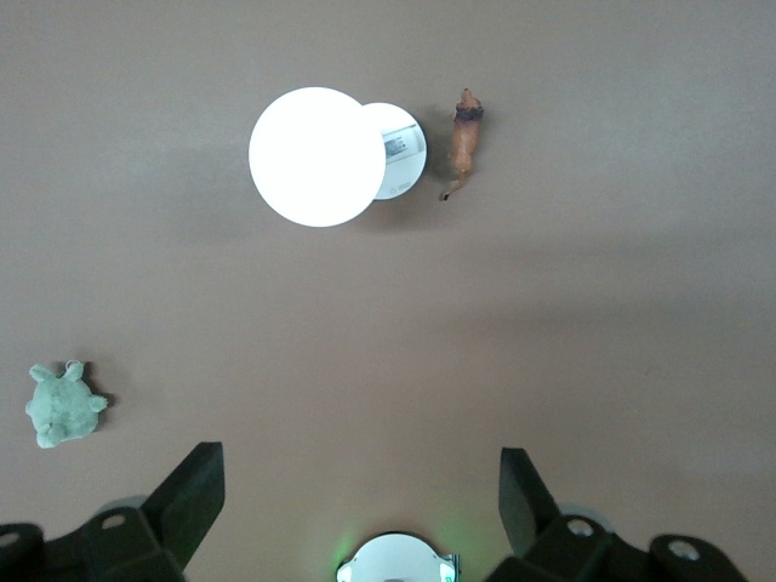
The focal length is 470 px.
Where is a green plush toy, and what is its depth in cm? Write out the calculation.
Location: (63, 409)
Edge pixels: (56, 376), (77, 438)
Size in pixels = sqrt((77 - 56)^2 + (438 - 376)^2) = 65 px
Physical size ≈ 9.4 cm
Depth = focal length * physical size / size in pixels = 470 * 9.4 / 65 = 68.0 cm
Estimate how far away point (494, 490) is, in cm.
73.3
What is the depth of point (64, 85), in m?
0.601
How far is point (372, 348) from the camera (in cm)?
68.2
